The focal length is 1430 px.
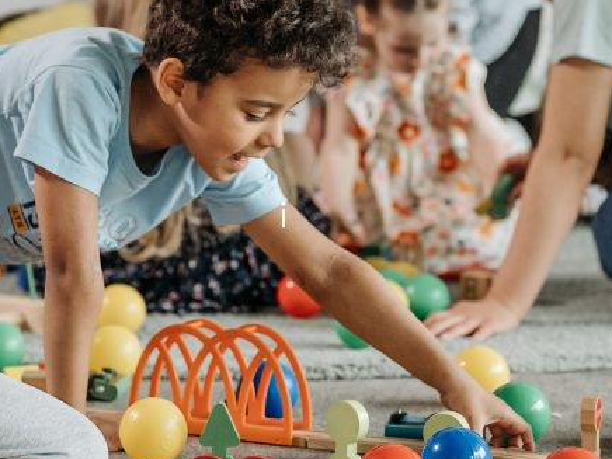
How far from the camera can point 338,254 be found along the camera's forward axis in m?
1.59

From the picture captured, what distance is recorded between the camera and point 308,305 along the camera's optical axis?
2404 mm

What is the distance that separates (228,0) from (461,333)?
3.05 ft

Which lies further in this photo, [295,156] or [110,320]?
[295,156]

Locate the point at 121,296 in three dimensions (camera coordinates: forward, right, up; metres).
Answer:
(2.22, -0.29, -0.10)

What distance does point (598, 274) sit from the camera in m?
2.94

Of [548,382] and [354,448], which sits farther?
[548,382]

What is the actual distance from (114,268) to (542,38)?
1.62 metres

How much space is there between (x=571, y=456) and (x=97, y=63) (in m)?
0.63

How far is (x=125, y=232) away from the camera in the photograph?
167cm

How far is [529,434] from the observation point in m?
1.50

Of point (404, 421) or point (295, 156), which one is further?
point (295, 156)

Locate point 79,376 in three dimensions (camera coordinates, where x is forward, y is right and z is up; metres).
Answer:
(1.44, -0.23, -0.15)

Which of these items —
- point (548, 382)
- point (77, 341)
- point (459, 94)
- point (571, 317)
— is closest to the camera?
point (77, 341)

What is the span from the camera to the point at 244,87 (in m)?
1.40

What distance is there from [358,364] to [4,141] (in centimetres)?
63

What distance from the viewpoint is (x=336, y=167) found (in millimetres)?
2985

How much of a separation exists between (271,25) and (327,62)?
73 millimetres

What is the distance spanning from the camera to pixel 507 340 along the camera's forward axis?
2.19 metres

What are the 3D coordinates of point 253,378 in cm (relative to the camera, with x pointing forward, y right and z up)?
(162, -6, -17)

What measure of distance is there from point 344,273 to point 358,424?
19cm

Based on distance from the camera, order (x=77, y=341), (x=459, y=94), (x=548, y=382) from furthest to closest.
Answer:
(x=459, y=94) > (x=548, y=382) > (x=77, y=341)

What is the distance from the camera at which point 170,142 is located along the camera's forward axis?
1.54 metres
